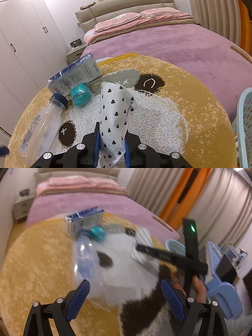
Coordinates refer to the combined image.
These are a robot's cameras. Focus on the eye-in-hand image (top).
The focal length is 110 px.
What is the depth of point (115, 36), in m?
1.26
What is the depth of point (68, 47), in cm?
211.5
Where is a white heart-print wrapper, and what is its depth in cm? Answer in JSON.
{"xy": [114, 119], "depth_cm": 8.9}
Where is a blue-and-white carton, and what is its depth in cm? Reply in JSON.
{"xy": [76, 74], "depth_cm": 23.9}
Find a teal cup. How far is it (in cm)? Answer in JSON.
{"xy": [80, 96], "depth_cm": 20.9}
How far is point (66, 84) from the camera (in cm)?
24.4
